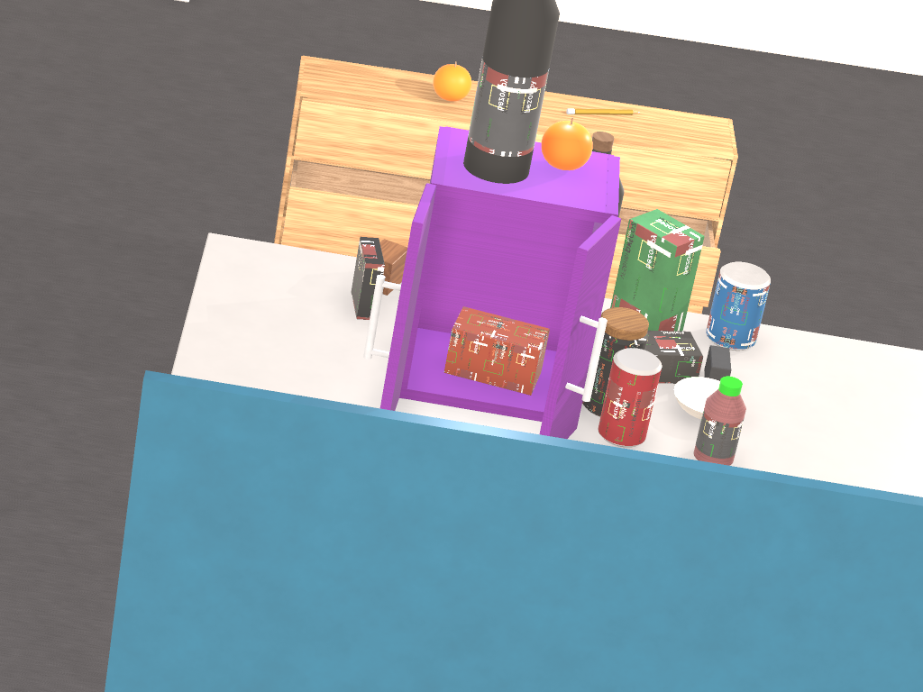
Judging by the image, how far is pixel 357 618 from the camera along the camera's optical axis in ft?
12.46

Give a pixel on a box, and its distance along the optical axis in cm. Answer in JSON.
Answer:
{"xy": [658, 269], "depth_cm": 420.2}

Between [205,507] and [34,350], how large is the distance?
6.855 ft

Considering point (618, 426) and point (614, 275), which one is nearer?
point (618, 426)

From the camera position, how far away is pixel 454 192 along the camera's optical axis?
3.89m

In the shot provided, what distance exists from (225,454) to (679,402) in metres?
0.74

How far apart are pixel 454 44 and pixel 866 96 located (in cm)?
102.6

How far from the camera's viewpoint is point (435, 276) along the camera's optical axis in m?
4.15

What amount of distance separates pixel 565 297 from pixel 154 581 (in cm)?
74.4

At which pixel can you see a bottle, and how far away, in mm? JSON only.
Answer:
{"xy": [721, 423], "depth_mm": 3997}

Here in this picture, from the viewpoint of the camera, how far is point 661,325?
4235mm

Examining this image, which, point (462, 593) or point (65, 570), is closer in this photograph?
point (462, 593)

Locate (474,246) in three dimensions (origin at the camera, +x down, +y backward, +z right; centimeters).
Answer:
(-13.7, -412.3, 1.8)

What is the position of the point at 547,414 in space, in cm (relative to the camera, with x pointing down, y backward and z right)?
(8.9, -392.7, 11.3)

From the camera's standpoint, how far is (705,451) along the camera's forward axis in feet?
13.21

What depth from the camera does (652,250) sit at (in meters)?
4.20

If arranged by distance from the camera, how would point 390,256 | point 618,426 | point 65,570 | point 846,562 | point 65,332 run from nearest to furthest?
point 846,562 < point 618,426 < point 390,256 < point 65,570 < point 65,332

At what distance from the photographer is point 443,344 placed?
4.17 meters

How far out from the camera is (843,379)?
429.1 centimetres
